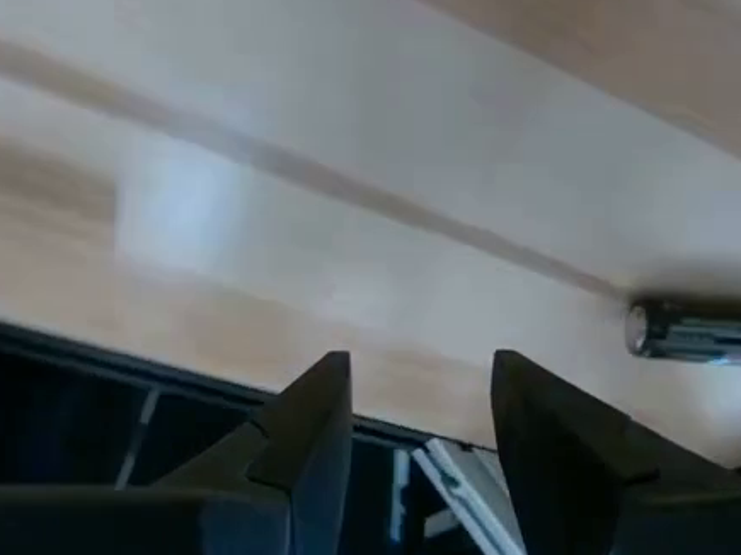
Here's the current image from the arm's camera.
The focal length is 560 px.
Q1. would 6 cm of forward travel leave the gripper short of the battery at (718, 334)
Write 1 for yes and 0 for no.
A1. 0

Q2. Is the battery at (718, 334) leftward or rightward of the gripper?
A2. right

